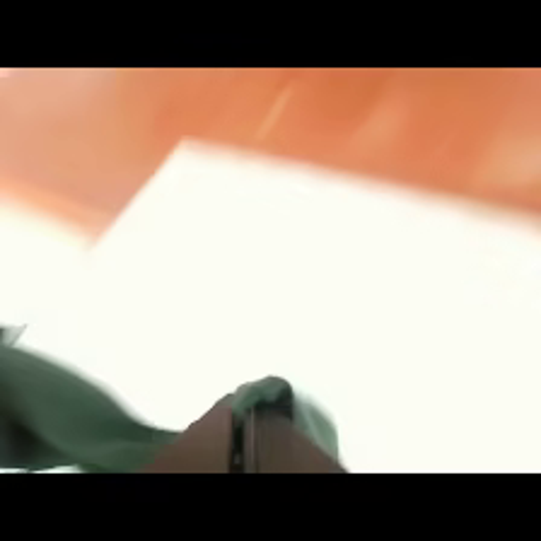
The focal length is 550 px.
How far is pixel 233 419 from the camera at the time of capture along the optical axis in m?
0.173
